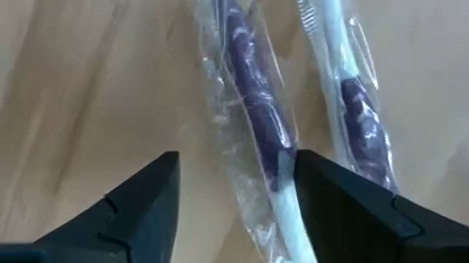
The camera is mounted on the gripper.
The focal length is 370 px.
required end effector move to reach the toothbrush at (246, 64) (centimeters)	0.0 to the right, 2.9 up and 1.2 forward
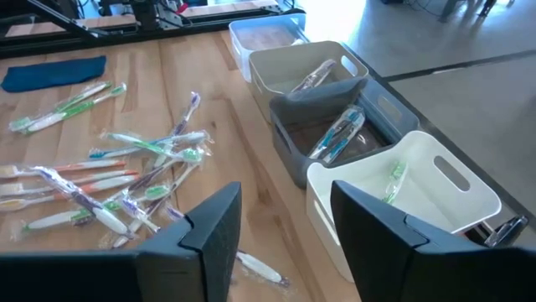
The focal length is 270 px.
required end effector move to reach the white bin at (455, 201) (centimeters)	24.0 to the right, 13.7 down and 21.6 forward
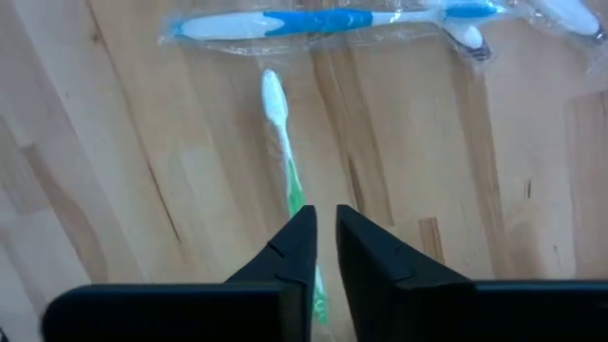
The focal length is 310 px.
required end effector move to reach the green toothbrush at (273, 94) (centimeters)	2.9 to the left, 3.1 up and 9.7 forward
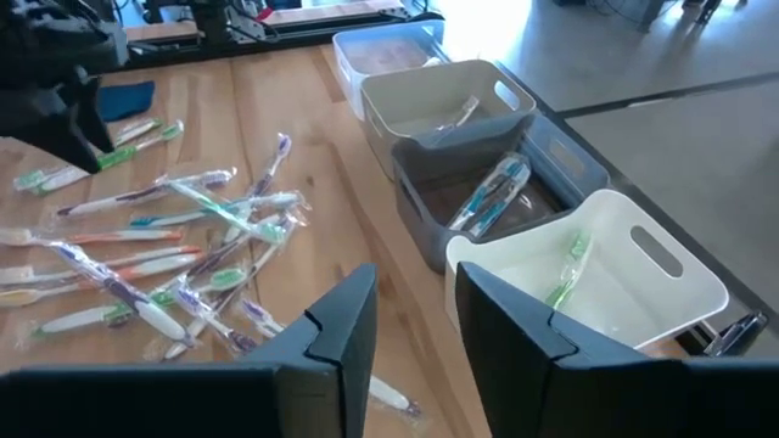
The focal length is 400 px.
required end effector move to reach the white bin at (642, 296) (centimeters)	23.5 to the right, 15.1 down and 23.3 forward
